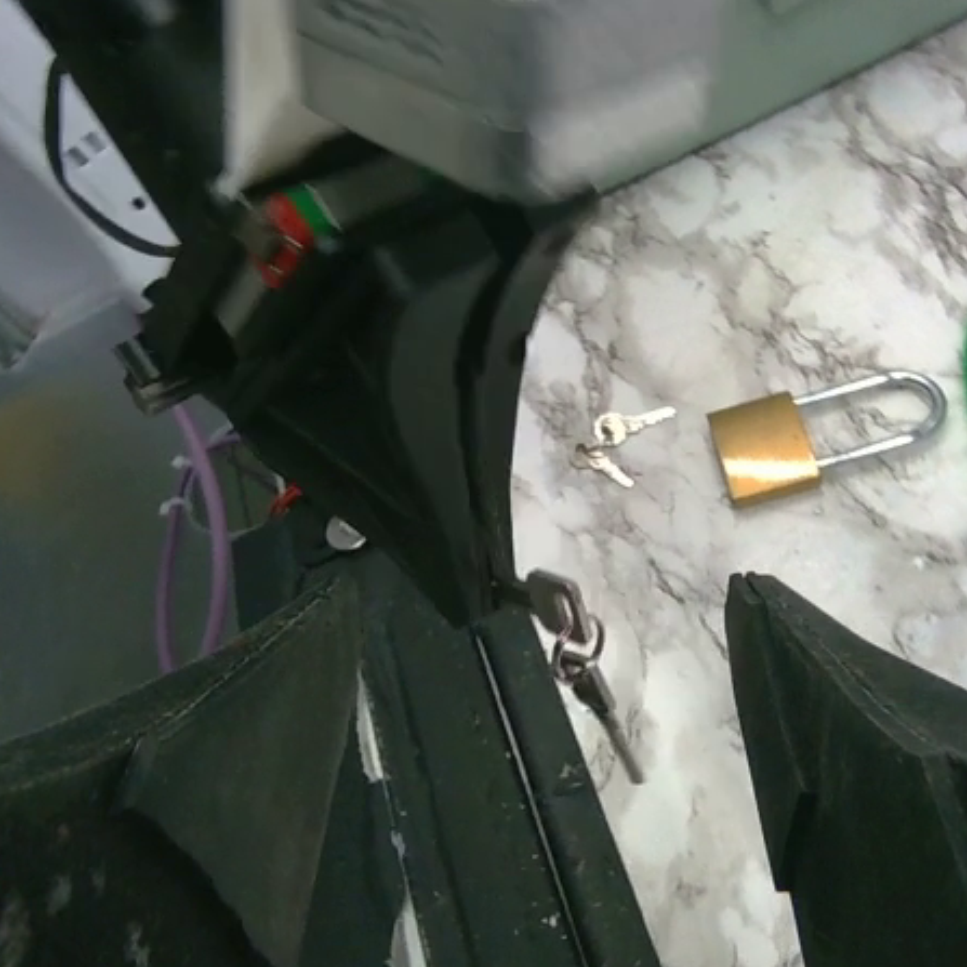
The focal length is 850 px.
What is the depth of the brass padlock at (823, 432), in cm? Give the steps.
Real size ≈ 11.4 cm
Endpoints: (721, 461), (944, 400)
Size in the image = sqrt((944 - 721)^2 + (461 - 400)^2) = 231 px
Distance from the camera = focal length * real size / size in the image = 850 * 11.4 / 231 = 41.9 cm
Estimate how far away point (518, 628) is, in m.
0.43
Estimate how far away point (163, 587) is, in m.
0.50
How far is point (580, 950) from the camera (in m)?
0.34
